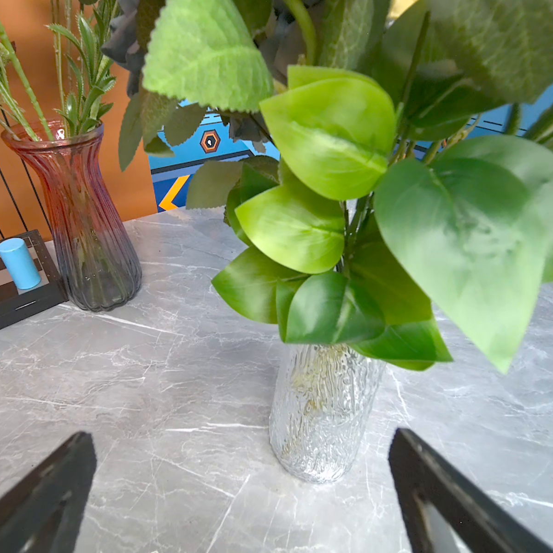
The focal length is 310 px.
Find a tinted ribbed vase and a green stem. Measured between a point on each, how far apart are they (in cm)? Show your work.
Tinted ribbed vase: pixel (98, 263), depth ≈ 39.7 cm
Green stem: pixel (3, 39), depth ≈ 25.1 cm
Offset in the image plane ≈ 16.8 cm
Depth offset = 39.7 − 25.1 = 14.6 cm
Total distance = √(offset in the image plane² + depth offset²) = √(16.8² + 14.6²) = 22.3 cm
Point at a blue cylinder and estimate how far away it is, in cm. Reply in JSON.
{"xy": [12, 250], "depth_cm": 37.6}
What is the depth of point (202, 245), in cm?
55.1
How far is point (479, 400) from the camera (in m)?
0.329
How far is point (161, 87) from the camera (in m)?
0.075
